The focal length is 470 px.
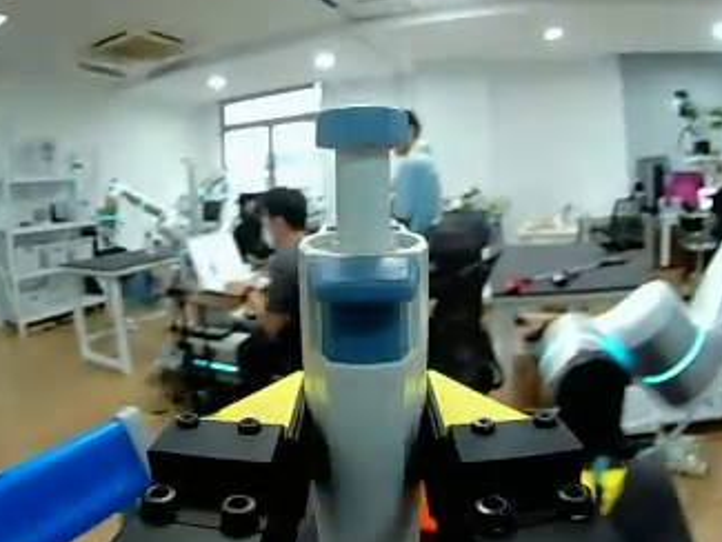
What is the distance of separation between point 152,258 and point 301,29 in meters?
2.391

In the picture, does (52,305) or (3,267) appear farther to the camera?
(52,305)

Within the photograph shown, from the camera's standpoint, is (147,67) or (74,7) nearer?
(74,7)

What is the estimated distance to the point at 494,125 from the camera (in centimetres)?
493.4

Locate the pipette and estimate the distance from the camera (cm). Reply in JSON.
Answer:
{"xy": [363, 380], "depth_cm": 9.4}

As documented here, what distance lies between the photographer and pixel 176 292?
2.113m

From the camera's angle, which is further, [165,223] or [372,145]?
[165,223]

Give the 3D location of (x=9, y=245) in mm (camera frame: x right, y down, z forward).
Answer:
(-3186, -103, 3435)

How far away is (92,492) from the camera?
11.75 inches

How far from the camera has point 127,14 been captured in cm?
288.0

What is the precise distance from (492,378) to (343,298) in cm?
170.4

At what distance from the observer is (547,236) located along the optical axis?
3.296m

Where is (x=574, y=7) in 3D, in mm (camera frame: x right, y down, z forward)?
(1767, -2091, 3131)

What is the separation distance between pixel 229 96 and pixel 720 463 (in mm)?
6266

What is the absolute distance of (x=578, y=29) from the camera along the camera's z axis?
12.067 ft

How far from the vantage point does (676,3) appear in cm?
277.2

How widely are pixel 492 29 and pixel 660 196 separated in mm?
2556

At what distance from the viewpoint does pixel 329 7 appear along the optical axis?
3340 millimetres
